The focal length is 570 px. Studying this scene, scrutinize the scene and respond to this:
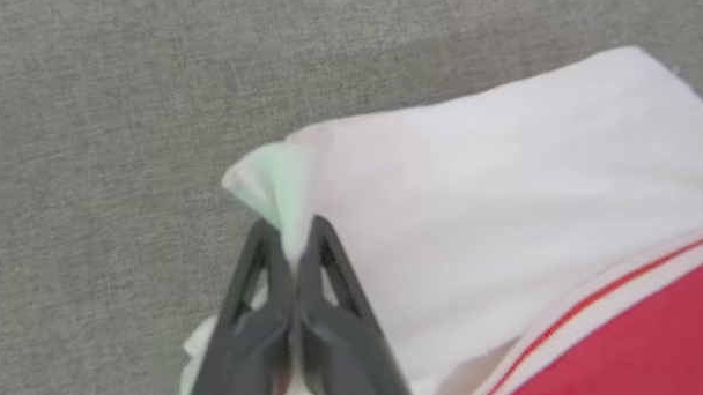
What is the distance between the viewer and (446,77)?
7.41 inches

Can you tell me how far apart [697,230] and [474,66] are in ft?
0.260

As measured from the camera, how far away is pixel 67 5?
183 millimetres

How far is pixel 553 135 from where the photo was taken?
159mm

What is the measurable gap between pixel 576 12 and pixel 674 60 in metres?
0.036

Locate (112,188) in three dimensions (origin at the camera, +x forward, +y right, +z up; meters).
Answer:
(0.179, -0.078, 0.003)

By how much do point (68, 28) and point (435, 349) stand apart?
15.5cm

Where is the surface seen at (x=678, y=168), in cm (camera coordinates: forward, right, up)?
(16.6, 9.0, 0.9)

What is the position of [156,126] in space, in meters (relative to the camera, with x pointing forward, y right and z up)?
(0.182, -0.064, 0.024)

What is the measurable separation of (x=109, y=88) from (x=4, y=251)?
0.063 m

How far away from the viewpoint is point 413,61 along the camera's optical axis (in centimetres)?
18.8

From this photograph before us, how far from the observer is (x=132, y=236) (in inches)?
7.05

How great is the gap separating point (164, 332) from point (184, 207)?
39 mm

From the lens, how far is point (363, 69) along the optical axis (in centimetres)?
18.7

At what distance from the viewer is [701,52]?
19.7 centimetres

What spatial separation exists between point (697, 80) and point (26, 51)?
0.742 feet

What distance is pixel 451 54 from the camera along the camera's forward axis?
189 mm

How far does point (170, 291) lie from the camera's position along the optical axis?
0.179 metres
